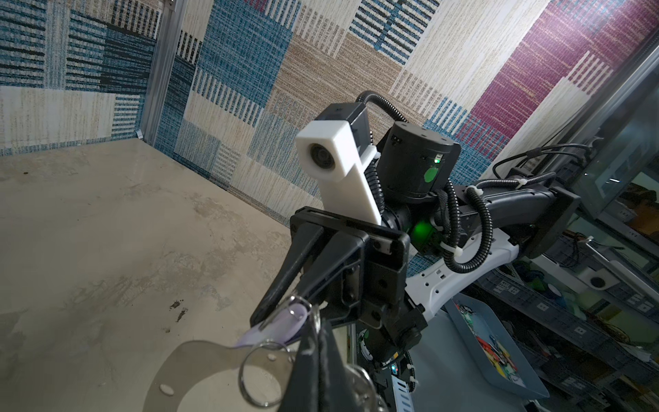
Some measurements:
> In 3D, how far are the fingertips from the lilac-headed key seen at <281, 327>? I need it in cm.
4.0 cm.
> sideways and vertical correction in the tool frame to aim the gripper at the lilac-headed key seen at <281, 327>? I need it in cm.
Left: 2.0 cm, then down: 2.8 cm.
